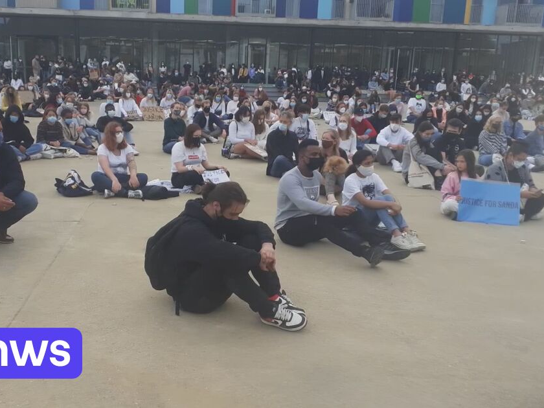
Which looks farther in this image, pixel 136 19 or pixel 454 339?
pixel 136 19

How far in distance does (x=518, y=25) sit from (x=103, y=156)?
112 ft

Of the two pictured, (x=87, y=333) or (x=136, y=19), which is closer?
(x=87, y=333)

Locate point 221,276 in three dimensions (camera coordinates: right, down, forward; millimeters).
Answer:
(-381, 540, 4657)

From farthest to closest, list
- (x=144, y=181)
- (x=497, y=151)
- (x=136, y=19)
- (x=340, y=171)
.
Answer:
1. (x=136, y=19)
2. (x=497, y=151)
3. (x=144, y=181)
4. (x=340, y=171)

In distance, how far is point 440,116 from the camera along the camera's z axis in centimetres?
1770

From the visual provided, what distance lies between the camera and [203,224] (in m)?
4.46

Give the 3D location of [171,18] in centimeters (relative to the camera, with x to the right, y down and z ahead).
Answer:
(-561, -1033, 3451)

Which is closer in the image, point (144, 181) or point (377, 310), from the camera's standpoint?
point (377, 310)

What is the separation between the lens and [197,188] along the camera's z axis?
9255mm

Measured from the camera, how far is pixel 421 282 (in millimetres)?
5969

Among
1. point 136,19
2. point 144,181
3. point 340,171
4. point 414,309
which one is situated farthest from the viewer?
point 136,19

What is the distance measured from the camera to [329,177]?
8.21m

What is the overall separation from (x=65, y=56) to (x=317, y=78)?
14505mm

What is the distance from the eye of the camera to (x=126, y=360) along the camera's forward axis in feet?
13.4

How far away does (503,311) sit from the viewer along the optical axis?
17.6 ft

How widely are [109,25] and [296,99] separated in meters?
18.4

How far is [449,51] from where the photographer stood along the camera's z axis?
126ft

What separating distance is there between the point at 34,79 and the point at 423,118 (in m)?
20.2

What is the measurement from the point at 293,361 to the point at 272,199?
5.11 metres

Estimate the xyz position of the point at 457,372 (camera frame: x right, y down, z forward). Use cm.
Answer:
(122, 110, 418)

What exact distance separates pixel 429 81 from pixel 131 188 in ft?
99.3

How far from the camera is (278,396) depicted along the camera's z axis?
3.73 meters
